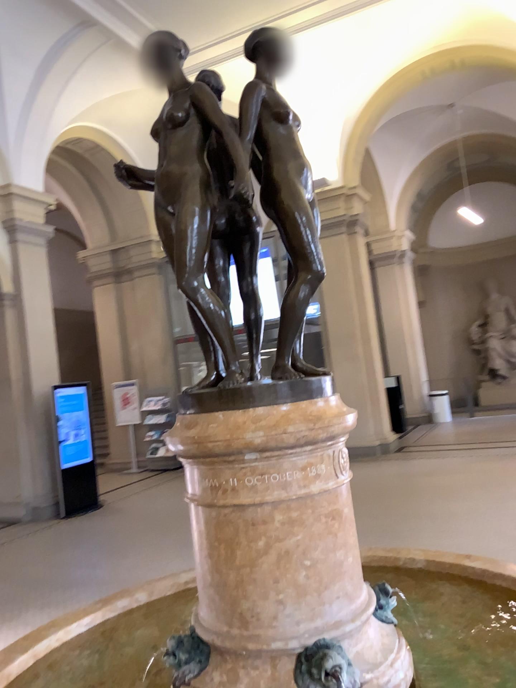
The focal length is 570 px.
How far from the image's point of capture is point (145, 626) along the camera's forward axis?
2.14 metres

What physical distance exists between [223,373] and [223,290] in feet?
0.91

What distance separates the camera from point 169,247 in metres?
1.48

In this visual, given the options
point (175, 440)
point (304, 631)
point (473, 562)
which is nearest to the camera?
point (304, 631)

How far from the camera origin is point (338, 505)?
1450mm

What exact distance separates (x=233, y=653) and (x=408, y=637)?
71cm

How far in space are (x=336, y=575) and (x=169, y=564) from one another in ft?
4.17

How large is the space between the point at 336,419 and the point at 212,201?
668mm

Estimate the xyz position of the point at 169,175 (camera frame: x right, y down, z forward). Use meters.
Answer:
(-0.23, -0.44, 1.49)

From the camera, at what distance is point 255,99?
154 cm

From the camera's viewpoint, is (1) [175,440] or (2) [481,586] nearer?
(1) [175,440]

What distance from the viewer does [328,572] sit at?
140 cm

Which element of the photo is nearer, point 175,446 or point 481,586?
point 175,446

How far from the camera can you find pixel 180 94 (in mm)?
1514

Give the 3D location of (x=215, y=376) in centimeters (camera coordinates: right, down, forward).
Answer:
(-11, 9, 149)

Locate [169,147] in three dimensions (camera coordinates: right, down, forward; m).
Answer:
(-0.24, -0.51, 1.50)

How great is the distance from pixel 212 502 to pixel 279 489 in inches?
6.9

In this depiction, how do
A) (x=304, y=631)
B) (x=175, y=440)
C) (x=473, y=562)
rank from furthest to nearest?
1. (x=473, y=562)
2. (x=175, y=440)
3. (x=304, y=631)

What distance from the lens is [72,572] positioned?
242cm

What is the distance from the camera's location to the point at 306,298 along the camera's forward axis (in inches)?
58.4

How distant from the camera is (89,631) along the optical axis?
2055 mm

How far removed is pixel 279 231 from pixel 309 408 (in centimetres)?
47

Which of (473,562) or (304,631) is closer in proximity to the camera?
(304,631)
